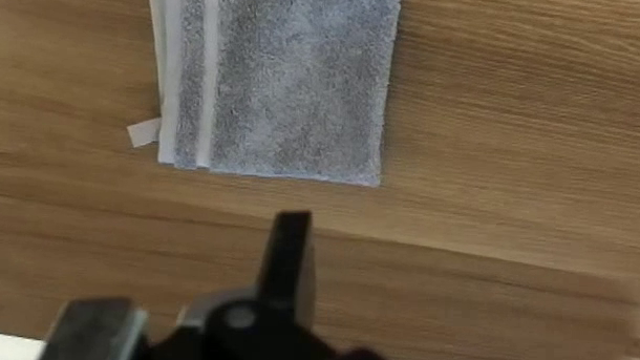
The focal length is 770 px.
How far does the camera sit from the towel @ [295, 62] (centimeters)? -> About 53.0 cm
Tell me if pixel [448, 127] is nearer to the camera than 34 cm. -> No
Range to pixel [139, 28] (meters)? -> About 0.574 m
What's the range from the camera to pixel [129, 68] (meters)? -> About 0.590 m
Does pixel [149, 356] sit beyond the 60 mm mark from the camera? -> Yes
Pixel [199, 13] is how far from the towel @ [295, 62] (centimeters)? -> About 7.0 cm
